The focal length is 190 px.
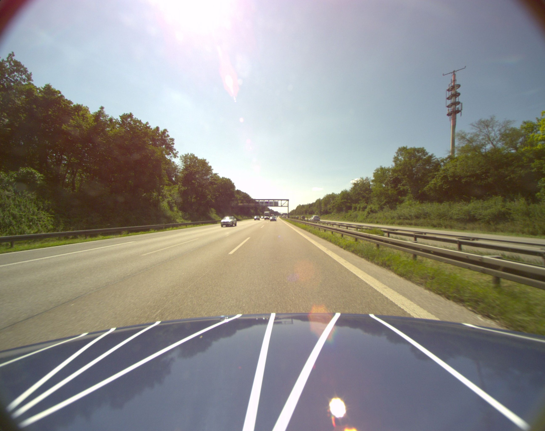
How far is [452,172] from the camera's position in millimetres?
30207

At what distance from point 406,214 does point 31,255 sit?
48138 mm

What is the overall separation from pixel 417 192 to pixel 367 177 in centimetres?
3245

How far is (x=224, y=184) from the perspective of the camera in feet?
242

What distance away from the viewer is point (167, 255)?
340 inches

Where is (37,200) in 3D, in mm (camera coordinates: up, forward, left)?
(1469, 16315, 20148)

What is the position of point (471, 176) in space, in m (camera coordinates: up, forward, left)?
(6.69, 30.91, -31.96)

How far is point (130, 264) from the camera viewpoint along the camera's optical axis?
708cm

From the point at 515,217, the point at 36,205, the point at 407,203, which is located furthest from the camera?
the point at 407,203

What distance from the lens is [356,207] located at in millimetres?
72840

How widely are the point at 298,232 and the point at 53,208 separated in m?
21.5

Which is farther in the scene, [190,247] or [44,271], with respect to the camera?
[190,247]

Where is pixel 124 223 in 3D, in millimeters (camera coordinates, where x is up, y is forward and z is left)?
(-726, 22346, 17420)

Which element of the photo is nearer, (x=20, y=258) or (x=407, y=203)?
(x=20, y=258)

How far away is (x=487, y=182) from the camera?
27.0m

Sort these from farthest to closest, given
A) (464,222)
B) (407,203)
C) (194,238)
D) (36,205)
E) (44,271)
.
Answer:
(407,203)
(464,222)
(36,205)
(194,238)
(44,271)

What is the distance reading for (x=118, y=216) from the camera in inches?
893

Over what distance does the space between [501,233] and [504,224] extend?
3.61m

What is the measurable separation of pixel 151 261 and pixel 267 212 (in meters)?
72.1

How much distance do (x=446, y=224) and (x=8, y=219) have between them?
154 feet

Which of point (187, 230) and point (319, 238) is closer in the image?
point (319, 238)

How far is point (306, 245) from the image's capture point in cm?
1035

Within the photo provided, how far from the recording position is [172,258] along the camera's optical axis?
7.94 m
